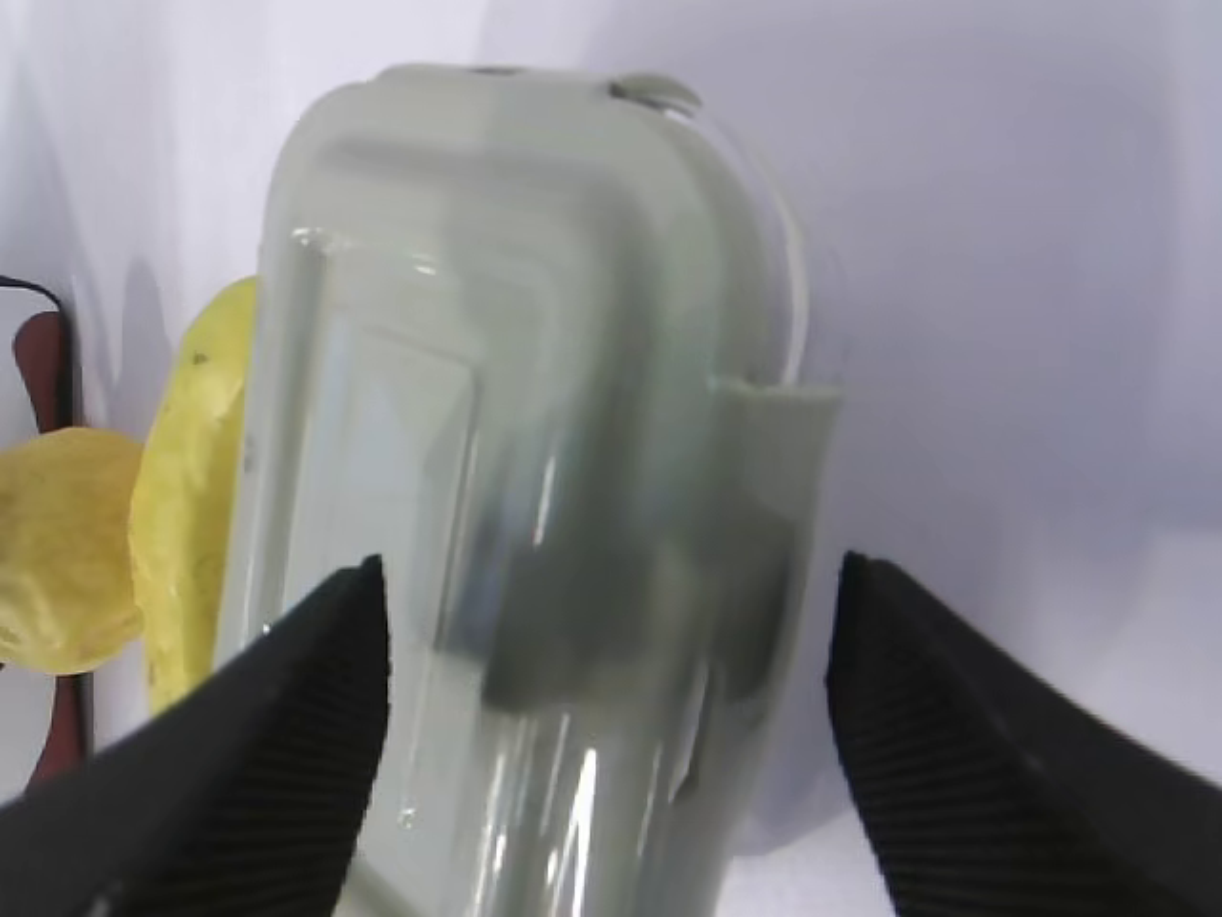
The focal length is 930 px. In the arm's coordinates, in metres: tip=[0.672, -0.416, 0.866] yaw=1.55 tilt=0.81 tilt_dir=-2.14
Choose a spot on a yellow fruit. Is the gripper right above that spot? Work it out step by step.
Yellow fruit: at (69, 616)
Going straight down, the gripper lands at: (606, 619)
Error right in the picture: about -0.215 m
Error up in the picture: about -0.036 m
Picture right, in the arm's axes = (cos(yaw), sin(yaw)) = (cos(1.55), sin(1.55)) = (0.021, 1.000)
Picture up, in the arm's axes = (-sin(yaw), cos(yaw)) = (-1.000, 0.021)
Move = error right * picture right + error up * picture up = -0.215 * (0.021, 1.000) + (-0.036) * (-1.000, 0.021) = (0.031, -0.216) m
Goal = tip + move = (0.672, -0.416) + (0.031, -0.216) = (0.703, -0.632) m
Distance to move = sqrt(0.031^2 + (-0.216)^2) = 0.218 m
Lined up (within 0.02 m)? 0.218 >= 0.02, so no
